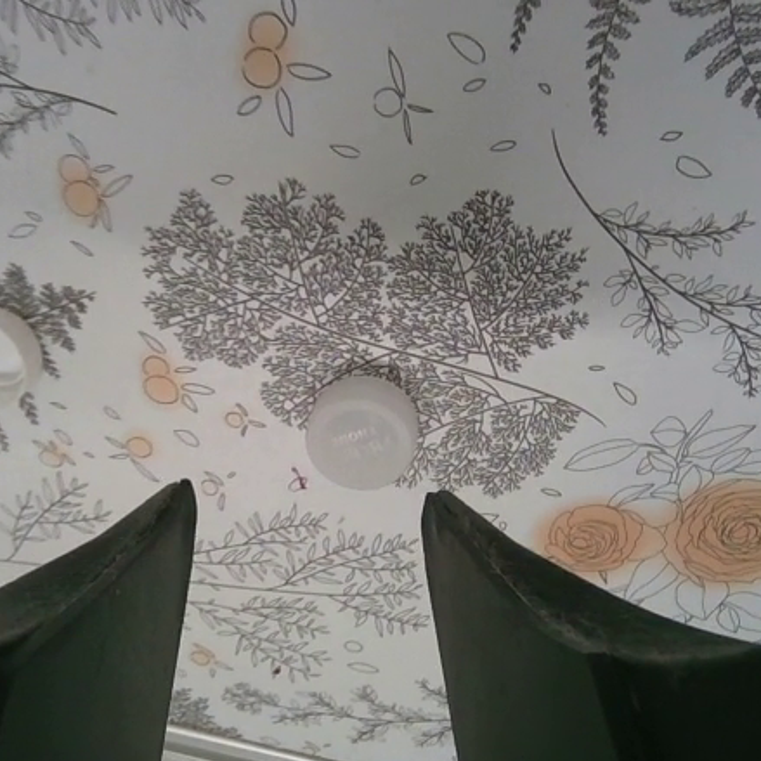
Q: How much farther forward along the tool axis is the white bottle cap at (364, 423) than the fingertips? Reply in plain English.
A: Ignoring sideways offset, the white bottle cap at (364, 423) is ahead of the fingertips along the tool axis by 4.1cm.
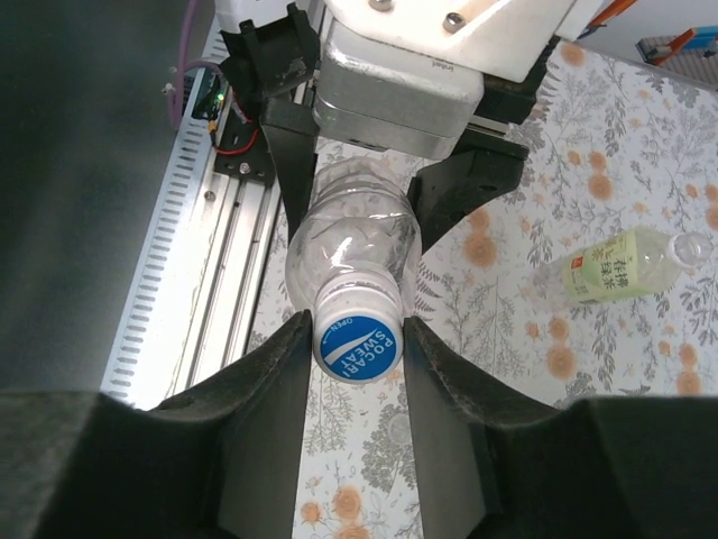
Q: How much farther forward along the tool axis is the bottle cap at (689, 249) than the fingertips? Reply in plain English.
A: Ignoring sideways offset, the bottle cap at (689, 249) is ahead of the fingertips along the tool axis by 17.3cm.
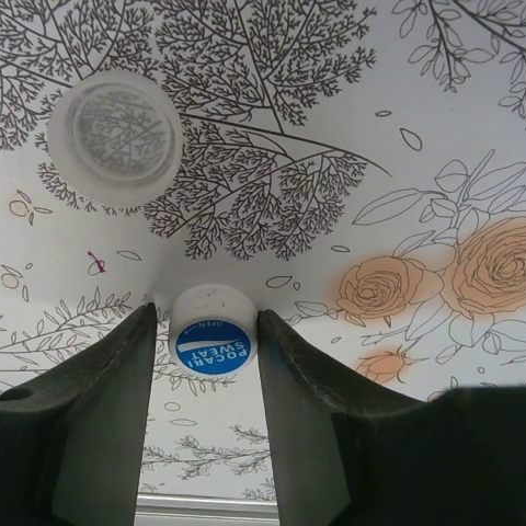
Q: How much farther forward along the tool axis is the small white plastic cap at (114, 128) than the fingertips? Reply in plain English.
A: Ignoring sideways offset, the small white plastic cap at (114, 128) is ahead of the fingertips along the tool axis by 1.9cm.
